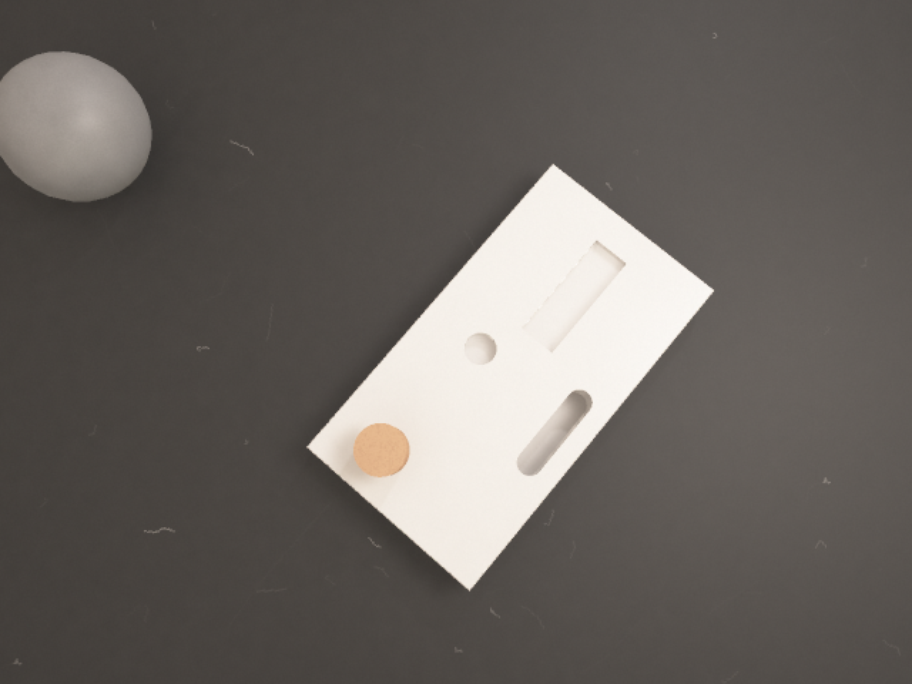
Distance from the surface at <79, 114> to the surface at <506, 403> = 0.223 meters
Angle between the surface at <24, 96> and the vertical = 83°
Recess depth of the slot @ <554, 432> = 0.016 meters
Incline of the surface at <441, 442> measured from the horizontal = 0°
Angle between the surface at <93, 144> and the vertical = 38°
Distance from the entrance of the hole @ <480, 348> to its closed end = 0.006 meters
